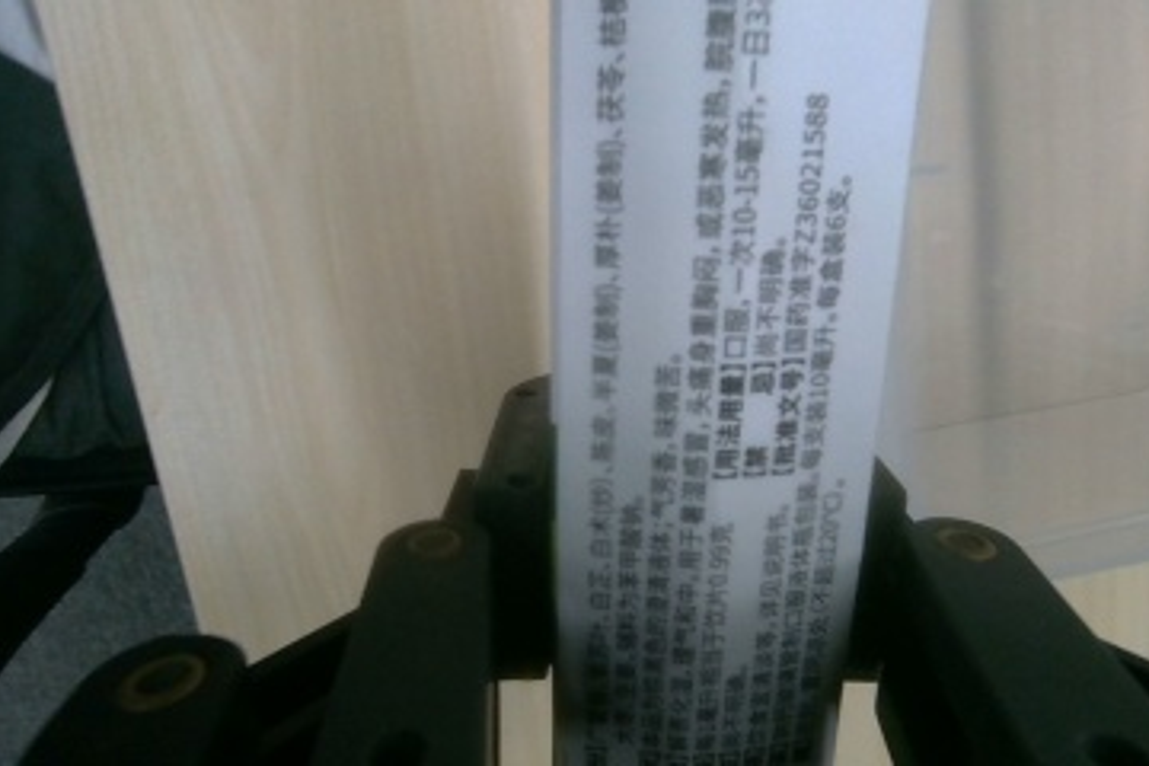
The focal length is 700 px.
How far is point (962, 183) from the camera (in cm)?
25.1
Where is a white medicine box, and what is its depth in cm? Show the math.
Pixel: (729, 240)
Endpoints: (553, 383), (882, 383)
Size in pixels = 882 - 553 = 329 px
Actual size ~ 3.1 cm
Distance from the camera = focal length * actual size / size in pixels = 700 * 3.1 / 329 = 6.6 cm
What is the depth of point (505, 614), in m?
0.077
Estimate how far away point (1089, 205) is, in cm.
25.8
